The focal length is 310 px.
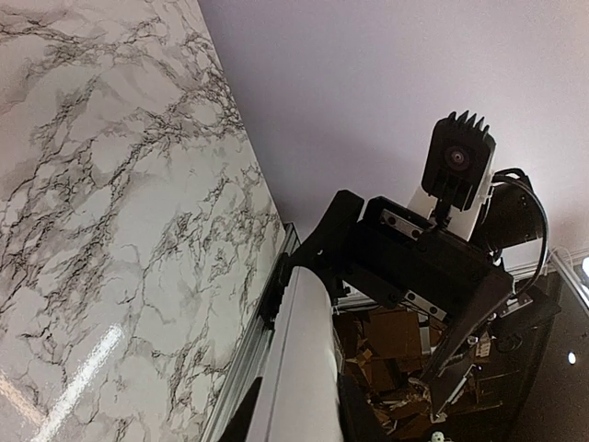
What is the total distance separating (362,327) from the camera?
2388 millimetres

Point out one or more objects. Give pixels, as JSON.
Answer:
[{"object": "bar", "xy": [304, 368]}]

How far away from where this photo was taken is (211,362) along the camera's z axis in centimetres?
38.9

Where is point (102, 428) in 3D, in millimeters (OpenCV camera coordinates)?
(-184, 187, 206)

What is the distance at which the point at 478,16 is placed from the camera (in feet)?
1.55

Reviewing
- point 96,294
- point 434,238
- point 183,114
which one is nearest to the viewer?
point 434,238

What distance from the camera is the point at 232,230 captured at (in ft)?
1.72

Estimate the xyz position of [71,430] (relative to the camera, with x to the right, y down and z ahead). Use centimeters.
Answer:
(-19.7, 17.4, 17.7)

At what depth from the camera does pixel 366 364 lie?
226.1 centimetres

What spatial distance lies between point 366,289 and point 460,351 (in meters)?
0.08

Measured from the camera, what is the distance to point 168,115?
40.8cm

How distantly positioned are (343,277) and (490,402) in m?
4.81

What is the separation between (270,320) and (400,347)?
7.810ft

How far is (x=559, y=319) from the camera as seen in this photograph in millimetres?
2699

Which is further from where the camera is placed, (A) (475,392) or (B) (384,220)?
(A) (475,392)

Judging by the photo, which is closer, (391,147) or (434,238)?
(434,238)

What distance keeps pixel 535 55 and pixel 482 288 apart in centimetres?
66.7

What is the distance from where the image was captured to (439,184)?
171 millimetres
